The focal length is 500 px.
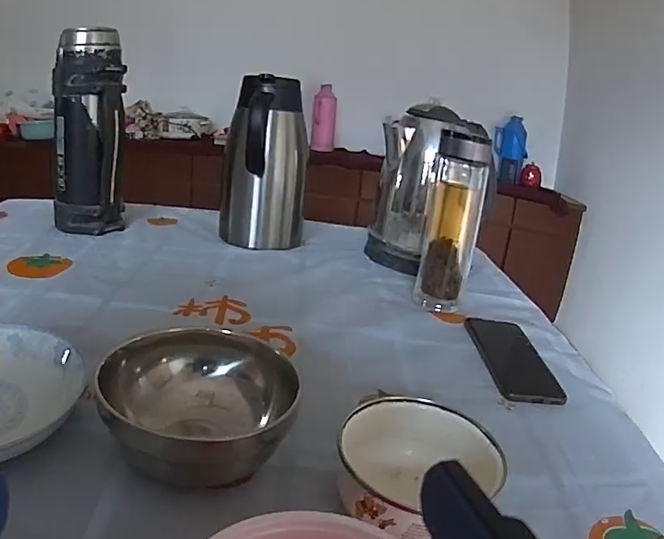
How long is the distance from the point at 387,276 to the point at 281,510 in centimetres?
47.1

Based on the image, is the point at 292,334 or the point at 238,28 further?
the point at 238,28

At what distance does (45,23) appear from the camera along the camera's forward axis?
8.001ft

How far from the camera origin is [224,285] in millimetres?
582

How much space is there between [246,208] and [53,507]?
1.787 ft

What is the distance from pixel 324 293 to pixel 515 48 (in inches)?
101.76

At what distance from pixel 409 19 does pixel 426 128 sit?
2183mm

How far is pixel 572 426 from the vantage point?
0.407 metres

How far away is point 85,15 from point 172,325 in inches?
111.47

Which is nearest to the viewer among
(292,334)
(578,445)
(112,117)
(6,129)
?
(578,445)

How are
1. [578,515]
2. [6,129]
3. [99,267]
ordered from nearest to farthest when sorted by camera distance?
[578,515] < [99,267] < [6,129]

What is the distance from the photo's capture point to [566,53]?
2.538 m

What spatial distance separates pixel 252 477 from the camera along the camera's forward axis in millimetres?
291

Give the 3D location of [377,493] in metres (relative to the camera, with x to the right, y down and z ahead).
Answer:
(0.028, 0.112, 0.237)

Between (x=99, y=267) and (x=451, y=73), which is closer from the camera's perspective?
(x=99, y=267)

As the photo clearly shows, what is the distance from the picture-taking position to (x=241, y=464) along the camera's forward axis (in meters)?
0.258

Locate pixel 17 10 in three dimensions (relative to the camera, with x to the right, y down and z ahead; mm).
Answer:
(-1843, -1740, 2390)

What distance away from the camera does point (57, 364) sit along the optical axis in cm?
34.1

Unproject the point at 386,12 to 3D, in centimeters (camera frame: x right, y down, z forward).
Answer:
(36.7, -140.9, 249.6)

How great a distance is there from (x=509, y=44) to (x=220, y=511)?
2.918 m

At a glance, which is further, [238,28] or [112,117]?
[238,28]

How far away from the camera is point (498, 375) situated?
0.468 meters

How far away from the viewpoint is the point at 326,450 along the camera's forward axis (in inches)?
13.02
